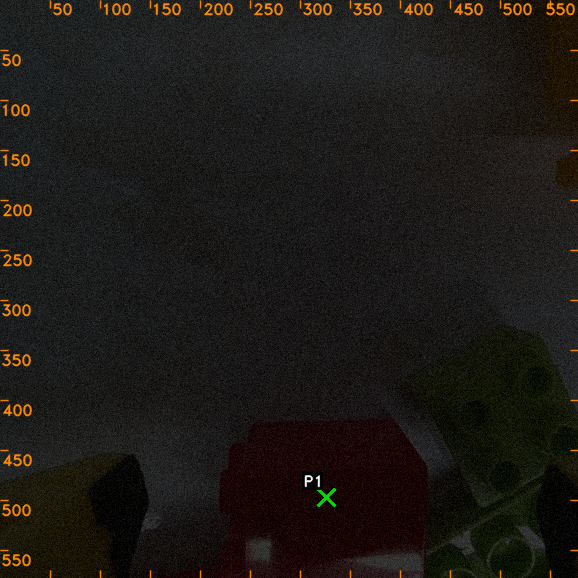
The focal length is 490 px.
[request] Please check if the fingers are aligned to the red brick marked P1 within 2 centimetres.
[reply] yes
